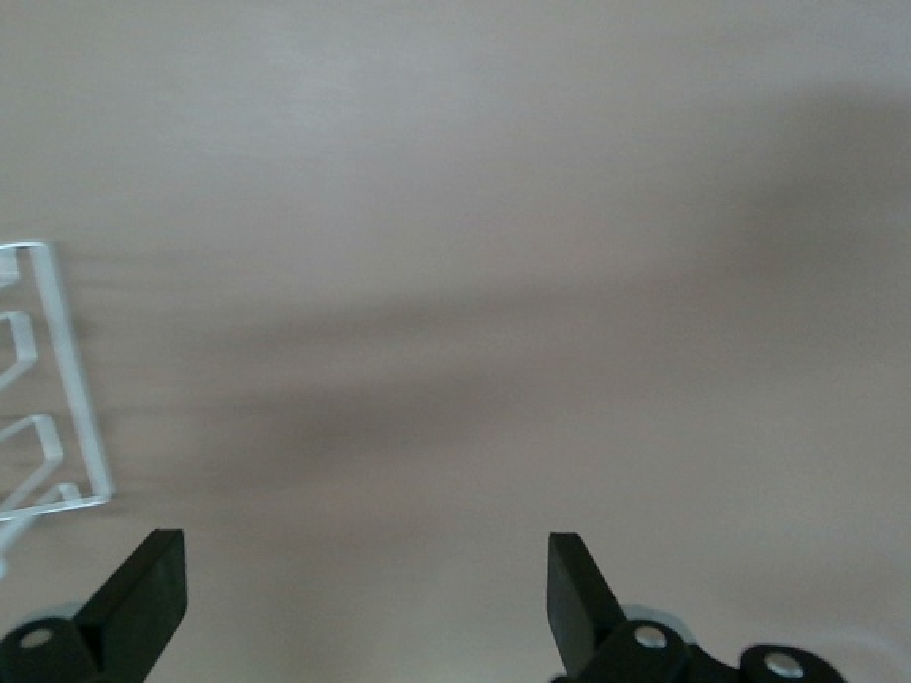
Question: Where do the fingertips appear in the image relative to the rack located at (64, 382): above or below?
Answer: below

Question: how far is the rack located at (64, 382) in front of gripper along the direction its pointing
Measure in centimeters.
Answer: 34.0 cm

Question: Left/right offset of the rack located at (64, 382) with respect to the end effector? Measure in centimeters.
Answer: 27.7 cm left

